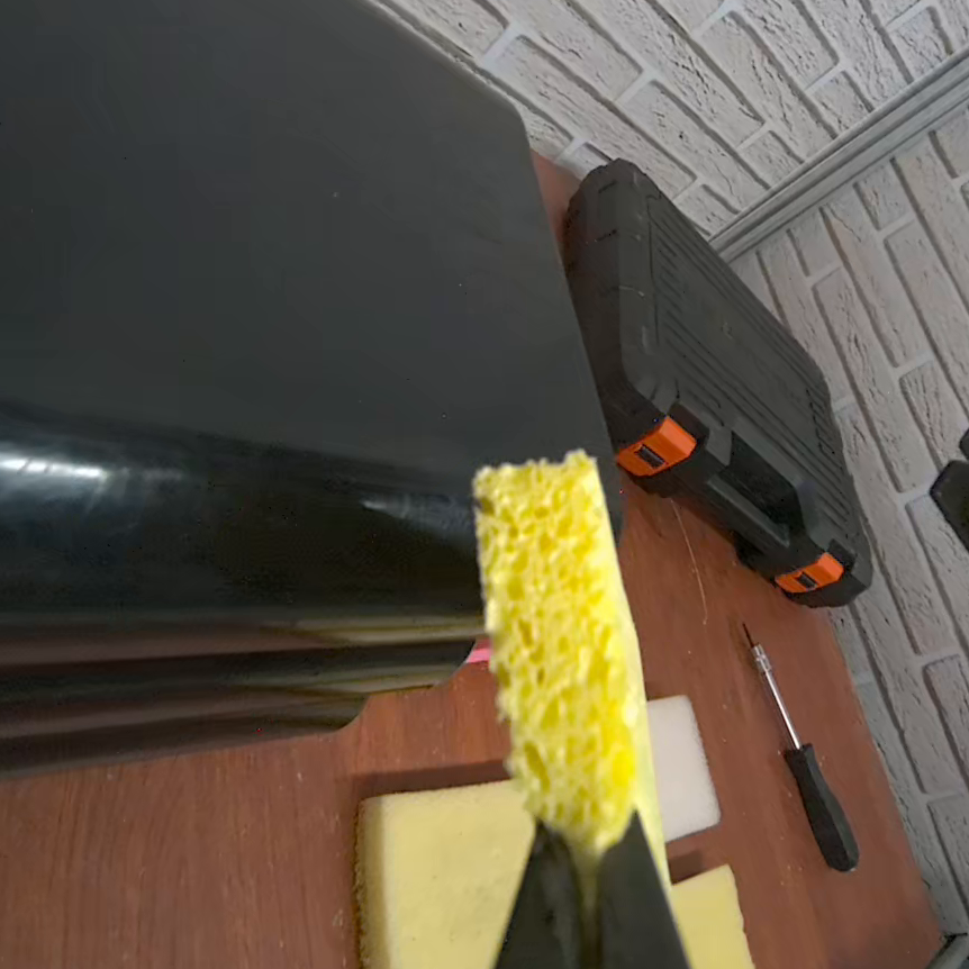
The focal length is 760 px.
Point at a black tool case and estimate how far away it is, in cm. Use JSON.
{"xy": [718, 416], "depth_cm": 58.2}
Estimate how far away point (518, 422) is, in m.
0.203
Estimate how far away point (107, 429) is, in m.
0.125
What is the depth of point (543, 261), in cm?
24.6
